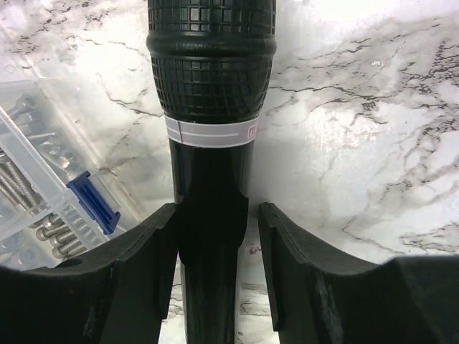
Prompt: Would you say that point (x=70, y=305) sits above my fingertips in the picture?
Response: no

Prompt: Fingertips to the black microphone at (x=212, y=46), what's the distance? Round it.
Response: 9 cm

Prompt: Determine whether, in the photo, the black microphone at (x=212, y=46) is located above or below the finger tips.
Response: above

